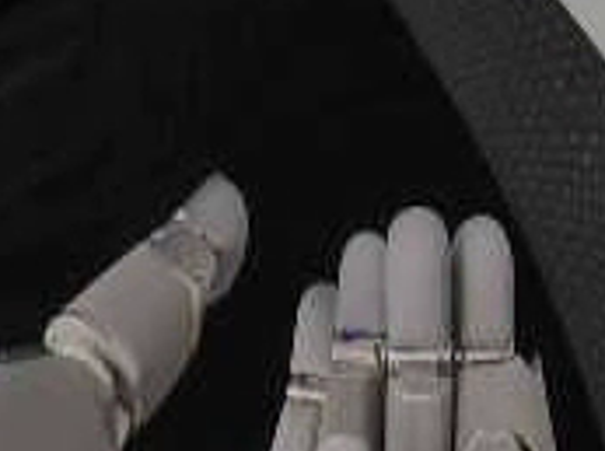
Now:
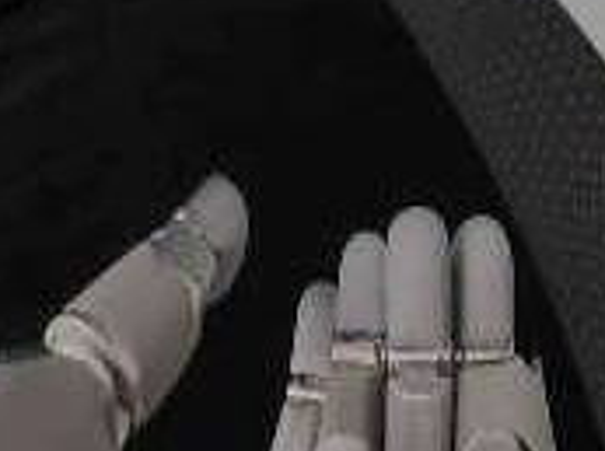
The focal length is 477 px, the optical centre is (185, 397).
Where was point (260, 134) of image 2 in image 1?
[257, 128]
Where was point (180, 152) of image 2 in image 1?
[179, 150]
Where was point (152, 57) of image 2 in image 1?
[148, 53]
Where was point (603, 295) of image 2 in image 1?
[598, 281]
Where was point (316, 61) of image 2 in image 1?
[312, 54]
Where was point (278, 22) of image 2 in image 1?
[274, 16]
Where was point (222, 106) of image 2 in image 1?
[218, 101]
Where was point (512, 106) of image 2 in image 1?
[506, 94]
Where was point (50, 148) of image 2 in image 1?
[47, 144]
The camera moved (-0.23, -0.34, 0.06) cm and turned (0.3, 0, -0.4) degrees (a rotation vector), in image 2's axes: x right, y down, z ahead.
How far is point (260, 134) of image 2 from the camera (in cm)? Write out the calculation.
Match in image 1: (257, 128)
Lens distortion: too large to triangulate
Depth by eye ≈ 75.0 cm
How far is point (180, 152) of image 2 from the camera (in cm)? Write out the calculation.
Match in image 1: (179, 150)
Lens distortion: too large to triangulate
Depth by eye ≈ 79.4 cm
